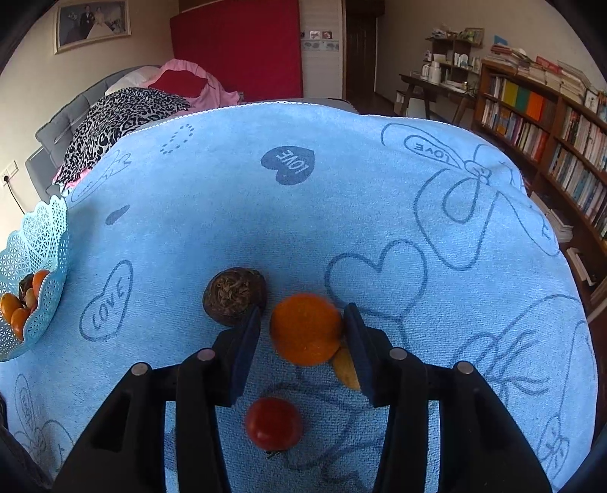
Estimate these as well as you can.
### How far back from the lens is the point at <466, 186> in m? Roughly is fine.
about 0.20 metres

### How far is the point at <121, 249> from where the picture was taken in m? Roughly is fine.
about 0.18 metres

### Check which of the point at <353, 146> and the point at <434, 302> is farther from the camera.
the point at <353, 146>

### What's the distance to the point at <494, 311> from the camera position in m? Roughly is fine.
about 0.13 metres

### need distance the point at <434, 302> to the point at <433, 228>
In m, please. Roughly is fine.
about 0.07 metres

